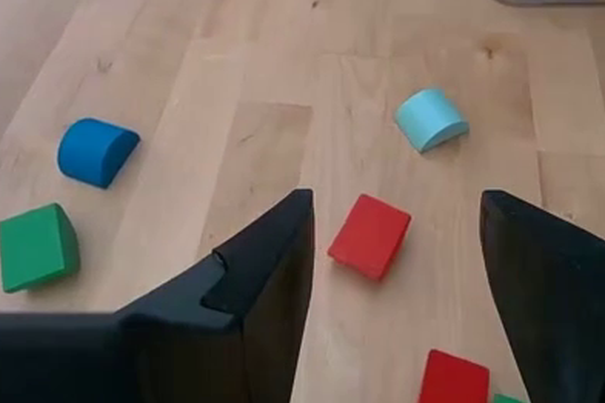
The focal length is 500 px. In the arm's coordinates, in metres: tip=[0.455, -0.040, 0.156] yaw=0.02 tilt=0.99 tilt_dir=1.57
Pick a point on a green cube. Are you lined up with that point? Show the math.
Green cube: at (36, 236)
Spot straight below the gripper: (363, 372)
Offset right in the image ~ -0.165 m
Offset up in the image ~ 0.056 m
Image right, in the arm's axes = (cos(yaw), sin(yaw)) = (cos(0.02), sin(0.02)) = (1.000, 0.020)
Image up, in the arm's axes = (-sin(yaw), cos(yaw)) = (-0.020, 1.000)
Move = offset right * image right + offset up * image up = -0.165 * (1.000, 0.020) + 0.056 * (-0.020, 1.000) = (-0.166, 0.053) m
Goal = tip + move = (0.455, -0.040) + (-0.166, 0.053) = (0.289, 0.013) m
Length of the move = sqrt((-0.166)**2 + 0.053**2) = 0.174 m
Lined up (within 0.02 m)? 0.174 >= 0.02, so no
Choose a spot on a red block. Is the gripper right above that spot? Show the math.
Red block: at (365, 246)
Spot straight below the gripper: (363, 372)
Offset right in the image ~ 0.001 m
Offset up in the image ~ 0.053 m
Image right, in the arm's axes = (cos(yaw), sin(yaw)) = (cos(0.02), sin(0.02)) = (1.000, 0.020)
Image up, in the arm's axes = (-sin(yaw), cos(yaw)) = (-0.020, 1.000)
Move = offset right * image right + offset up * image up = 0.001 * (1.000, 0.020) + 0.053 * (-0.020, 1.000) = (0.000, 0.053) m
Goal = tip + move = (0.455, -0.040) + (0.000, 0.053) = (0.455, 0.013) m
Length of the move = sqrt(0.000**2 + 0.053**2) = 0.053 m
Lined up (within 0.02 m)? 0.053 >= 0.02, so no
